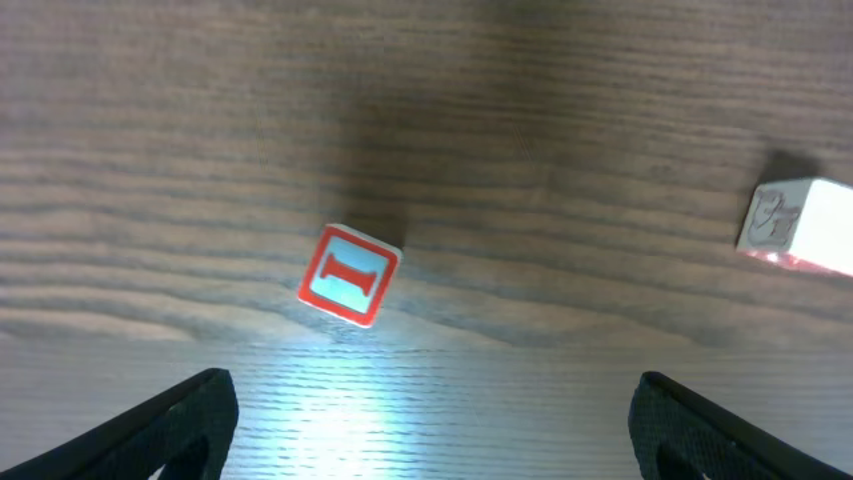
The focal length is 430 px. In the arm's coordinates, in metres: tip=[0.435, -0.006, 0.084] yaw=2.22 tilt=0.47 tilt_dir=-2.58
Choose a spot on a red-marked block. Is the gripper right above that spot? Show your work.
Red-marked block: pixel (353, 264)
Going straight down, the gripper lands at: (417, 320)
Gap right in the picture ~ -0.024 m
Gap up in the picture ~ 0.026 m
Picture right, in the arm's axes = (cos(yaw), sin(yaw)) = (cos(2.22), sin(2.22)) = (-0.605, 0.797)
Picture up, in the arm's axes = (-sin(yaw), cos(yaw)) = (-0.797, -0.605)
Move = gap right * picture right + gap up * picture up = -0.024 * (-0.605, 0.797) + 0.026 * (-0.797, -0.605) = (-0.006, -0.035) m
Target = tip + move = (0.435, -0.006) + (-0.006, -0.035) = (0.429, -0.041) m
Length of the move = sqrt((-0.006)**2 + (-0.035)**2) = 0.036 m
Lined up (within 0.02 m)? 0.036 >= 0.02, so no
